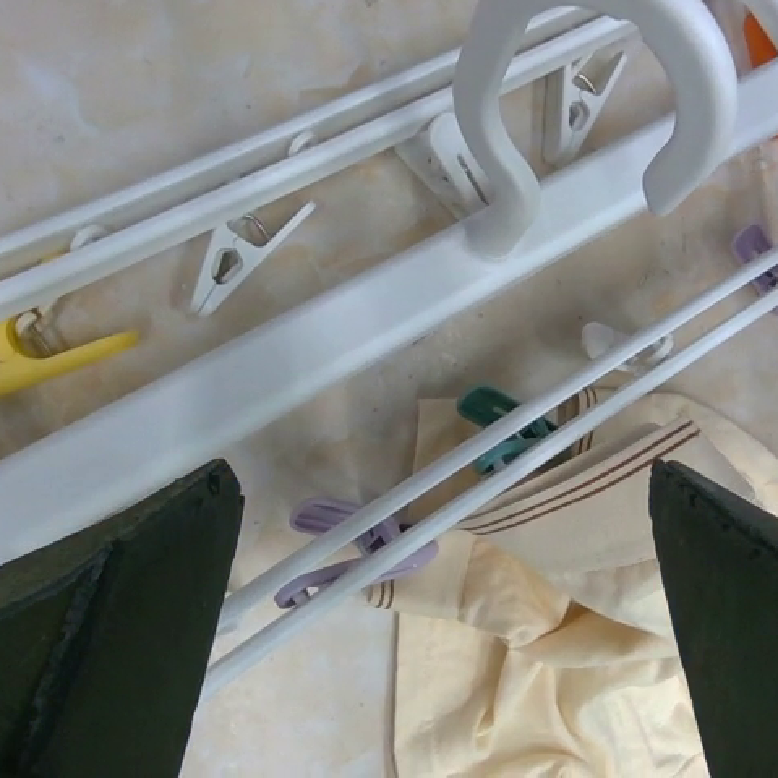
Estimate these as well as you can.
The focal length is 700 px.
Swiping the white clip at (234, 255) toward the gripper: left or right, from the camera's view?
right
If the image centre were the origin and the x-axis pointed right, would the white clip at (234, 255)'s x value be negative or positive?
negative
Which of the white clip at (234, 255) or the purple clip at (320, 509) has the larger y coordinate if y increases upward in the image?
the white clip
